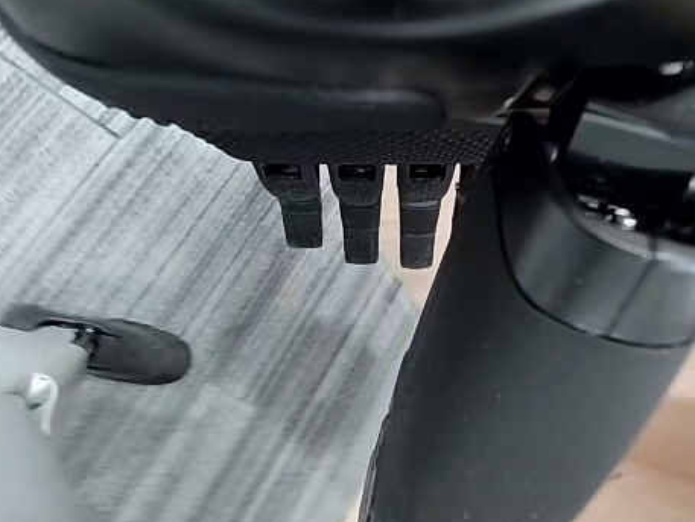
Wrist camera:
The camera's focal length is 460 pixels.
depth from camera for the surface at (250, 399)
(Unit: cm) Tell me briefly.
Maybe 60.5 cm.
Of the surface at (364, 190) and the surface at (435, 446), which is a longer way from the camera? Answer in a sentence.
The surface at (364, 190), it's more distant.
Which one's further back, the surface at (356, 139) or the surface at (177, 104)? Answer in a sentence.
The surface at (356, 139) sits farther back.
I need to know: is the surface at (453, 452) over 2.8 cm from the camera? Return a boolean.
true
